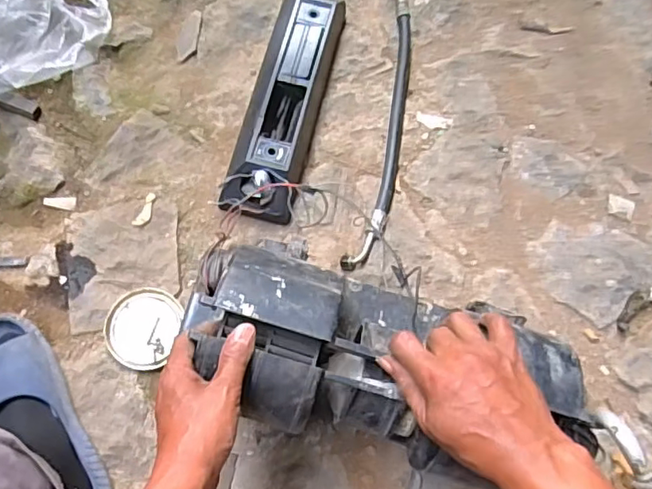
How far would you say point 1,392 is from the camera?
0.614m

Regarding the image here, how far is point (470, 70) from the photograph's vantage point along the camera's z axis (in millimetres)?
976

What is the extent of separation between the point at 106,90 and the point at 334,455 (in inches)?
24.33

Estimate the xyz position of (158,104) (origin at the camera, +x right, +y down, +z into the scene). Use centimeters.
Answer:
(-25.2, -21.0, 86.1)

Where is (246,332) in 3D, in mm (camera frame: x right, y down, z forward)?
(-65, 71, 458)

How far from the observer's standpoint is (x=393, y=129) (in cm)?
89.4

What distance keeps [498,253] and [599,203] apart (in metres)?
0.181

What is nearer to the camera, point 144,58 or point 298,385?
point 298,385

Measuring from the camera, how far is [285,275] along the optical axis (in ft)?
1.622

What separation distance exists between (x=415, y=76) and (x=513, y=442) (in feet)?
2.274

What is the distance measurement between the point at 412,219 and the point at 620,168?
349mm

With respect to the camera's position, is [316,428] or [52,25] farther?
[52,25]

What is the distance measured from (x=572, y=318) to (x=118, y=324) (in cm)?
62.5

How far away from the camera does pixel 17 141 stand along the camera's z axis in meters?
0.803

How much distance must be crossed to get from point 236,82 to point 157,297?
1.204ft

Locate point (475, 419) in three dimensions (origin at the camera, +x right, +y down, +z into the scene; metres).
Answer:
(0.105, 0.124, 0.410)

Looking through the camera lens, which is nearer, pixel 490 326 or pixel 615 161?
pixel 490 326

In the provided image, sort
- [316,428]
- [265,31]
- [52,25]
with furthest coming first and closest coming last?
[265,31], [52,25], [316,428]

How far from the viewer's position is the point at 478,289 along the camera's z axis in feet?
2.752

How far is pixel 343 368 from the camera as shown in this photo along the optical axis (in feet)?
1.681

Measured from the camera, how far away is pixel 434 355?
17.29 inches

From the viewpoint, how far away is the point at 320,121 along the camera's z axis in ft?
2.958

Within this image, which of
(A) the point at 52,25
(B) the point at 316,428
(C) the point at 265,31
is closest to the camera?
(B) the point at 316,428
